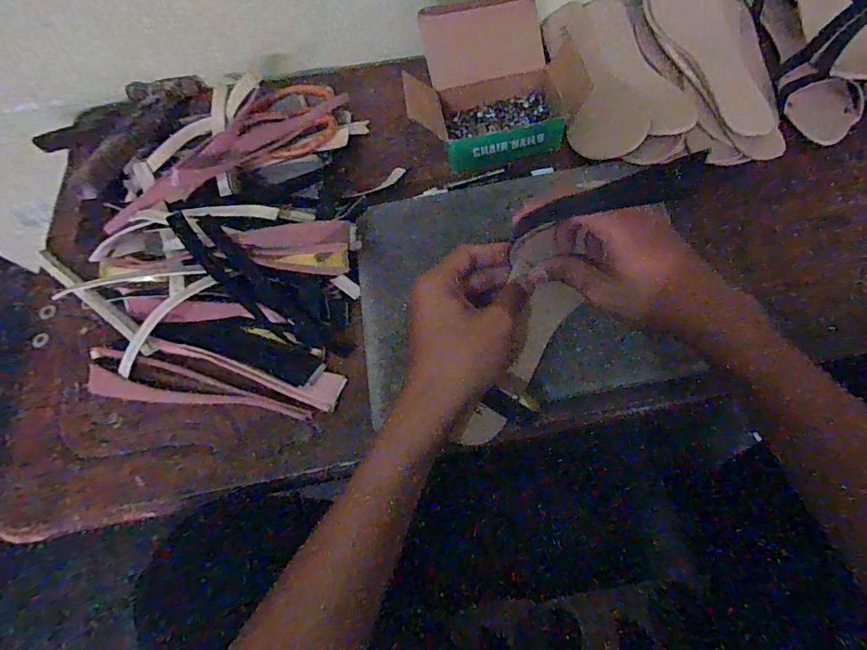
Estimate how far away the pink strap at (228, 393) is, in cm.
39.6
